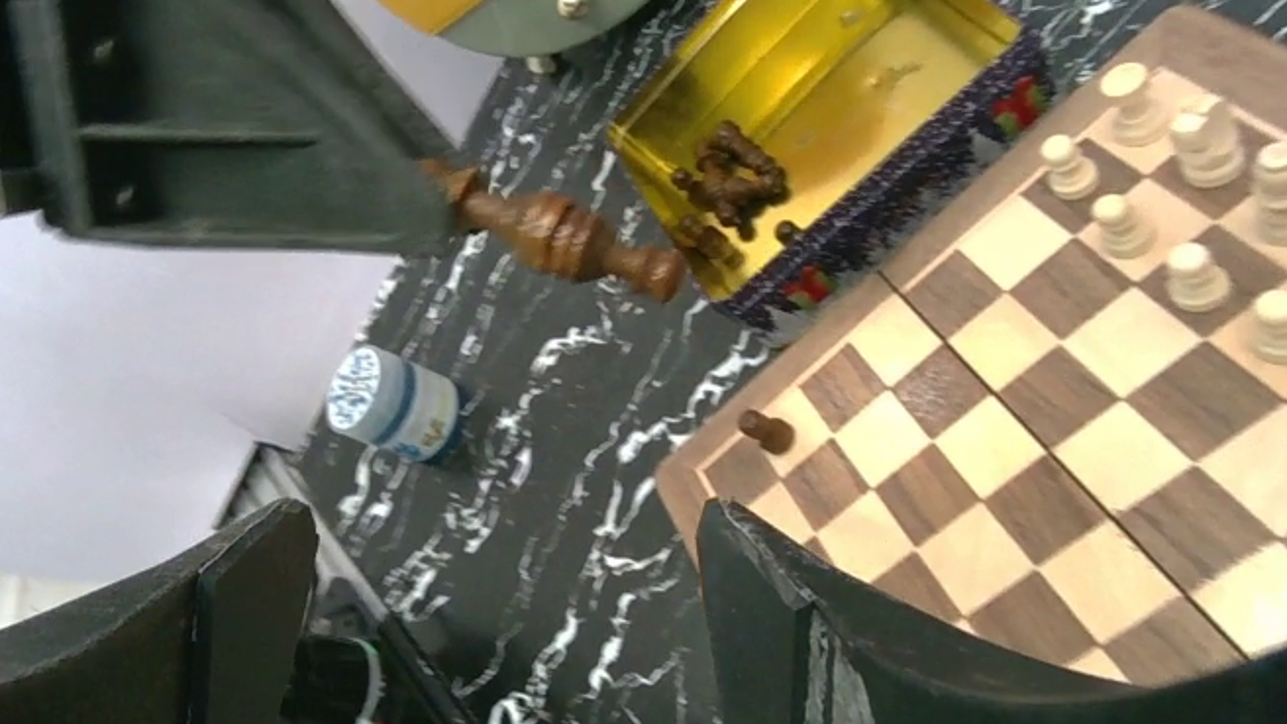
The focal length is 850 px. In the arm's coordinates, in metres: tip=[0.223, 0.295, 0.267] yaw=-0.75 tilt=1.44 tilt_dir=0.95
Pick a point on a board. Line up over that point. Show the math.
Board: at (1211, 448)
Going straight down, the gripper lands at: (982, 694)
Gap right in the image ≈ 0.086 m
Gap up in the image ≈ 0.061 m
Image right, in the arm's axes = (cos(yaw), sin(yaw)) = (cos(-0.75), sin(-0.75)) = (0.732, -0.682)
Image up, in the arm's axes = (-sin(yaw), cos(yaw)) = (0.682, 0.732)
Move = gap right × image right + gap up × image up = 0.086 × (0.732, -0.682) + 0.061 × (0.682, 0.732) = (0.105, -0.014) m
Goal = tip + move = (0.223, 0.295) + (0.105, -0.014) = (0.328, 0.281) m
Length of the move = √(0.105² + (-0.014)²) = 0.106 m
Lined up to begin with (within 0.02 m)? 0.106 ≥ 0.02, so no
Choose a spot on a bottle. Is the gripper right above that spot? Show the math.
Bottle: at (389, 399)
Going straight down, the gripper lands at: (982, 694)
Gap right in the image ≈ -0.312 m
Gap up in the image ≈ 0.232 m
Image right, in the arm's axes = (cos(yaw), sin(yaw)) = (cos(-0.75), sin(-0.75)) = (0.732, -0.682)
Image up, in the arm's axes = (-sin(yaw), cos(yaw)) = (0.682, 0.732)
Move = gap right × image right + gap up × image up = -0.312 × (0.732, -0.682) + 0.232 × (0.682, 0.732) = (-0.070, 0.383) m
Goal = tip + move = (0.223, 0.295) + (-0.070, 0.383) = (0.153, 0.678) m
Length of the move = √((-0.070)² + 0.383²) = 0.389 m
Lined up (within 0.02 m)? 0.389 ≥ 0.02, so no
